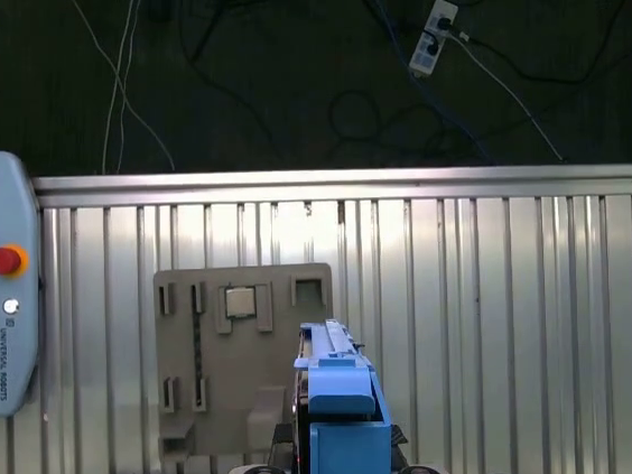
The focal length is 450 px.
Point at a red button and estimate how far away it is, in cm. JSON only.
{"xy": [2, 260], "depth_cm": 47.1}
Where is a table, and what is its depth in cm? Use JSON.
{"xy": [510, 336], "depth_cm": 53.5}
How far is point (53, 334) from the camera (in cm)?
52.5
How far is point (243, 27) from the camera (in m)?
1.363
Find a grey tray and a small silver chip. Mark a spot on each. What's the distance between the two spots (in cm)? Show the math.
Grey tray: at (203, 336), depth ≈ 51.7 cm
Small silver chip: at (241, 300), depth ≈ 51.1 cm
Offset in the image plane ≈ 6.2 cm
Depth offset = 51.7 - 51.1 = 0.6 cm
Total distance = sqrt(offset in the image plane^2 + depth offset^2) = sqrt(6.2^2 + 0.6^2) = 6.2 cm
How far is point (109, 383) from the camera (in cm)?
52.6
